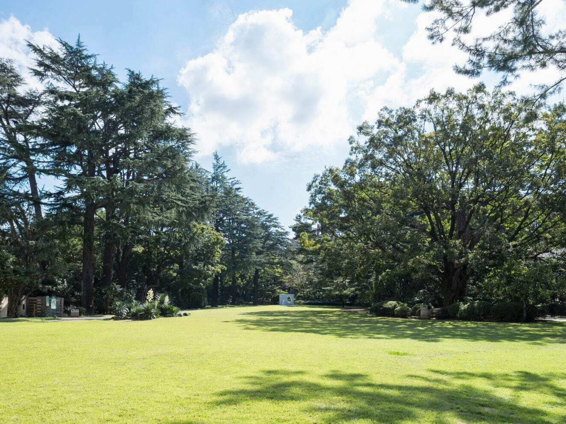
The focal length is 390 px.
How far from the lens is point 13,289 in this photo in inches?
728

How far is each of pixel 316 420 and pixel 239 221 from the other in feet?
142

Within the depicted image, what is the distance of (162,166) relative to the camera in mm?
23463

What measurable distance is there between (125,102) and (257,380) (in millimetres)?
21876

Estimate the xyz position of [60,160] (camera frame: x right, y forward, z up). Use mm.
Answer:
(-13267, 23397, 3073)

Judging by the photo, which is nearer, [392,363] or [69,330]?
[392,363]

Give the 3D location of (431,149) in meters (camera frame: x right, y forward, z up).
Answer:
(7.69, 20.08, 3.22)

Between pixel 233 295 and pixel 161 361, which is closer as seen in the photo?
pixel 161 361

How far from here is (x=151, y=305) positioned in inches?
725

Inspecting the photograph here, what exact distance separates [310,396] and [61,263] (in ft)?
61.7

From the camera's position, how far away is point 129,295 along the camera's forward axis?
25.6 metres

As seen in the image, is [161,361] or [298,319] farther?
[298,319]

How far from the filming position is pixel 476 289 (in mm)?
21426

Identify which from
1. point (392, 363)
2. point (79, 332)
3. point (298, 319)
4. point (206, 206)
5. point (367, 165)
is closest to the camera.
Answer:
point (392, 363)

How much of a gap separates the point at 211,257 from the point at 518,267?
979 inches

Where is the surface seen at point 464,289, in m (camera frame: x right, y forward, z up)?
(9.67, 20.70, -4.13)

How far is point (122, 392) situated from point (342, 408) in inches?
92.3

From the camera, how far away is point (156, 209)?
26.3 metres

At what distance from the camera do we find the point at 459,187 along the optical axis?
18700mm

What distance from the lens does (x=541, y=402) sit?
3996 mm

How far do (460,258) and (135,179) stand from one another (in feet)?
61.1

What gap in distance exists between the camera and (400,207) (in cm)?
2167

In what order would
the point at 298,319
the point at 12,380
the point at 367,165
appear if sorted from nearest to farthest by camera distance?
the point at 12,380 → the point at 298,319 → the point at 367,165
